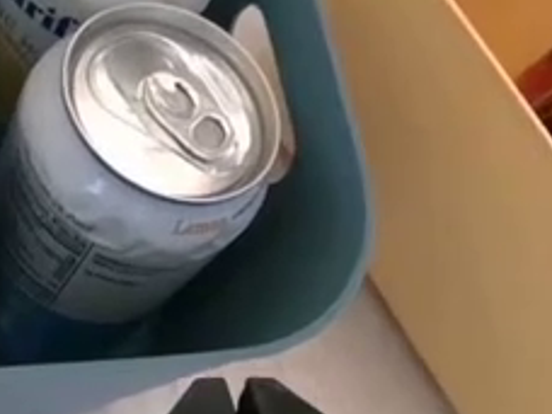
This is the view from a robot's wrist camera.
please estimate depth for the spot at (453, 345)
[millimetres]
326mm from the camera.
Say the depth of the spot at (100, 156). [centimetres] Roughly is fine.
Somewhere near 16cm.
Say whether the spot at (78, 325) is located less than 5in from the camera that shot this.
nope
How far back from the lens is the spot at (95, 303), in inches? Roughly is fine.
Estimated at 8in.
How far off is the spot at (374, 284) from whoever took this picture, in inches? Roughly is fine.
It's about 14in away.
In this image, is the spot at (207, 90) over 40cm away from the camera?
nope
